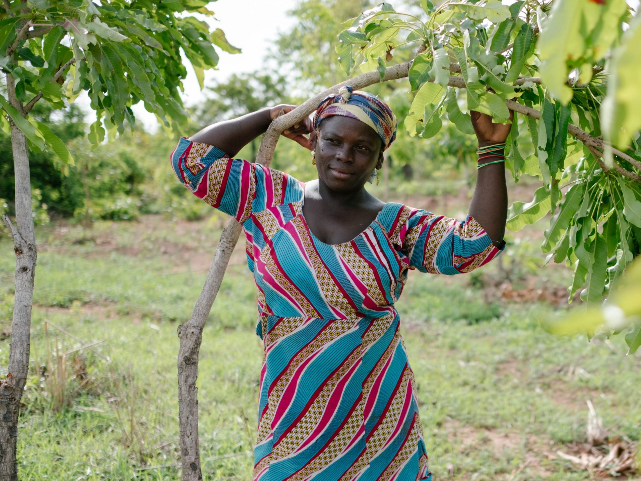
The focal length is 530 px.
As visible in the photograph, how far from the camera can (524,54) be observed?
4.61ft

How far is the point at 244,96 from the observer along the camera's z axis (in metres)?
14.1

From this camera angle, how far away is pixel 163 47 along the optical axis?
7.33ft

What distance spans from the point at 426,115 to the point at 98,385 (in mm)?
2787

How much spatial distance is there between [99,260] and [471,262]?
7.28 meters

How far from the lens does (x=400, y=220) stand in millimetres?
1726

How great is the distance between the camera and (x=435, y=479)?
2.92 m

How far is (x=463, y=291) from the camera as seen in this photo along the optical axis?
23.1 feet

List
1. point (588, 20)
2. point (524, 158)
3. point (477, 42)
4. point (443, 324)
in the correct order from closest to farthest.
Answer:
point (588, 20), point (477, 42), point (524, 158), point (443, 324)

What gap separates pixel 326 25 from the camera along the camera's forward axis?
671cm

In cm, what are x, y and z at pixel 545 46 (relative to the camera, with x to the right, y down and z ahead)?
(23, -20, 54)

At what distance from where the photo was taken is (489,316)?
19.7 ft

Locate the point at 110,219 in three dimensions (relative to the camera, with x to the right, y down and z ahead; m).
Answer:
(-4.41, -0.44, 11.16)

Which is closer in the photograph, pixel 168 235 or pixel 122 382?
pixel 122 382

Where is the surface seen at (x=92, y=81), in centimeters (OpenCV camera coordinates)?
(-73, -51, 171)

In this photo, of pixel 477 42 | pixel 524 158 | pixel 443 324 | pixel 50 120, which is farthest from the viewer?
pixel 50 120

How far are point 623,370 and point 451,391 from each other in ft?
5.14

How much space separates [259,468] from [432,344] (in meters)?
3.68

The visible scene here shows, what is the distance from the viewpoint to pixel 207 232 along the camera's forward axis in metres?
10.8

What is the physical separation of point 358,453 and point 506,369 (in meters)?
3.27

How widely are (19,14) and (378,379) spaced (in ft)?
5.72

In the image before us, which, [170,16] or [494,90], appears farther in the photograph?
[170,16]

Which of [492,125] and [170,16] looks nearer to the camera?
[492,125]
